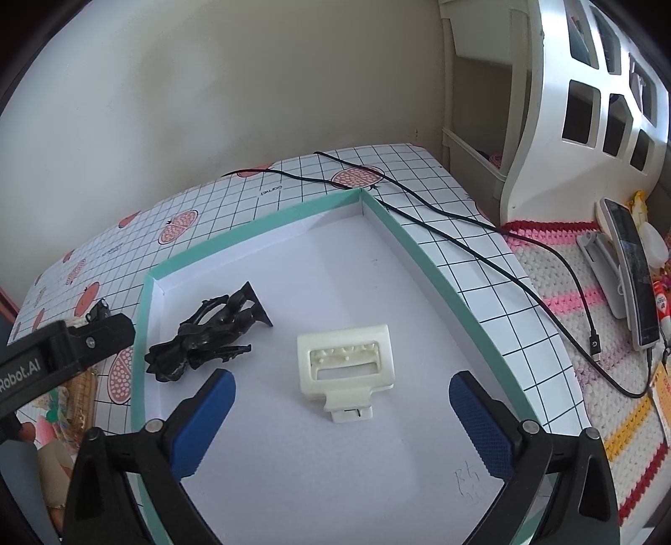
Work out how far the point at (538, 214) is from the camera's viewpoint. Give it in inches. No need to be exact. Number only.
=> 8
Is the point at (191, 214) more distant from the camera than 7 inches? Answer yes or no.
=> Yes
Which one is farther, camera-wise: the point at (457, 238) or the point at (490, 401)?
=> point at (457, 238)
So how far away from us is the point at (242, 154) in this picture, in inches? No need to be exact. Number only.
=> 16
